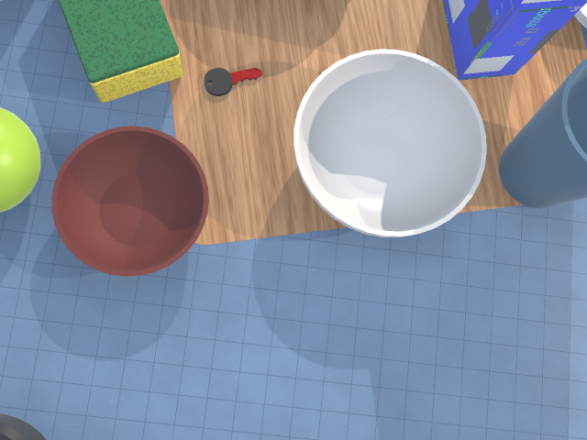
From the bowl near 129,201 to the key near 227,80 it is 107 millimetres.
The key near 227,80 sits 449 millimetres from the camera.
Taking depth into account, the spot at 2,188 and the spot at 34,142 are 36 millimetres apart.
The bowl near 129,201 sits 426 millimetres from the camera.
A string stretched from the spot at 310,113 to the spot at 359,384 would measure 178 millimetres.
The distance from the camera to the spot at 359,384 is 420 millimetres.
